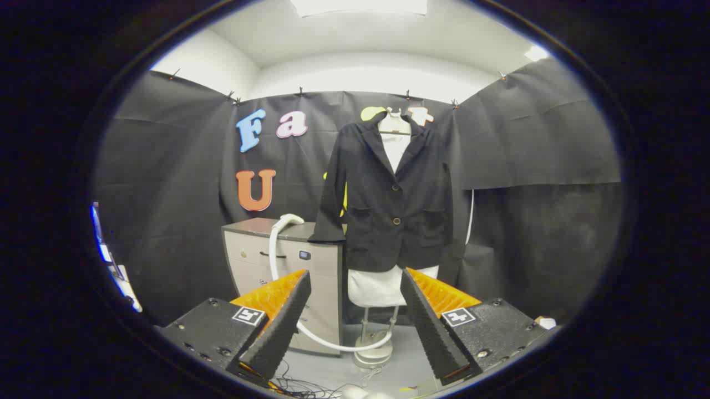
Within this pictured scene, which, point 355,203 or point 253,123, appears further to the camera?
point 253,123

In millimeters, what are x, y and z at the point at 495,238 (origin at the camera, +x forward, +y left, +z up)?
(828, -817, -255)

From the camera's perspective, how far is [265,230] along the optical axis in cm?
62.0

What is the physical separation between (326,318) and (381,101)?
151.3 cm

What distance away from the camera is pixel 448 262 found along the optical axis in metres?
1.055

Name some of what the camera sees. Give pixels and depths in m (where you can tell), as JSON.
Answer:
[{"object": "black blazer", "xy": [391, 205], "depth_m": 0.586}, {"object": "white mannequin stand", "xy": [376, 353]}, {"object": "grey drawer cabinet", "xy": [288, 260], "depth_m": 0.594}]

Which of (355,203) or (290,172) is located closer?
(355,203)

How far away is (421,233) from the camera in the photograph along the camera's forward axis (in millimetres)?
580

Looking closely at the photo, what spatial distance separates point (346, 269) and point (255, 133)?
1100 millimetres

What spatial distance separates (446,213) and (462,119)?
957mm

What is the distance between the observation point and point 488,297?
73.7 centimetres

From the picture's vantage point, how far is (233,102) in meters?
0.884

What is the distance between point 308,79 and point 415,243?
141.4 centimetres

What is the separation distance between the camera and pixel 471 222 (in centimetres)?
105.9

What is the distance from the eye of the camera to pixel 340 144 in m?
0.639

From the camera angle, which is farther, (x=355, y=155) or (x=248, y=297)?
(x=355, y=155)

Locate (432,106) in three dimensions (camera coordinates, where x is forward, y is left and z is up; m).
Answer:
(1.126, -0.575, 0.868)

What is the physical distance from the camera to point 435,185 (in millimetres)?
604
